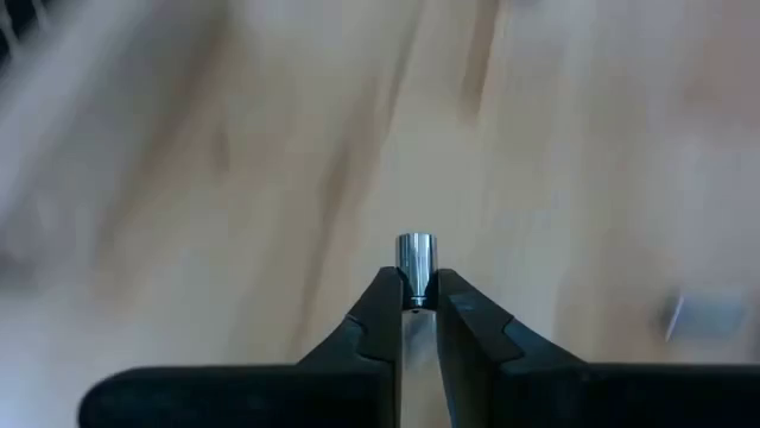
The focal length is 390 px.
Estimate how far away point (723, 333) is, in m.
0.138
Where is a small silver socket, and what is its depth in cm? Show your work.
Location: (417, 264)
Edges: (416, 233), (416, 308)
Size in the image = 308 - 233 = 75 px
True size ≈ 2.1 cm
Depth = focal length * true size / size in the image = 390 * 2.1 / 75 = 10.9 cm
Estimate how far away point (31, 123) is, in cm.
22.1
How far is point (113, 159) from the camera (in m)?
0.203
